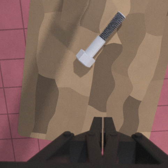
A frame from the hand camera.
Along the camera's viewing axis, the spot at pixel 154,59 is 0.43 m out.
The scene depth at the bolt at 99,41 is 0.41 m.
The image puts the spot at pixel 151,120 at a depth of 0.46 m.
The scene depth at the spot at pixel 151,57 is 0.43 m.
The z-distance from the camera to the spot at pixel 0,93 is 0.47 m.
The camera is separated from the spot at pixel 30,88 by 0.46 m.
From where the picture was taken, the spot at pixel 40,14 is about 0.43 m away.
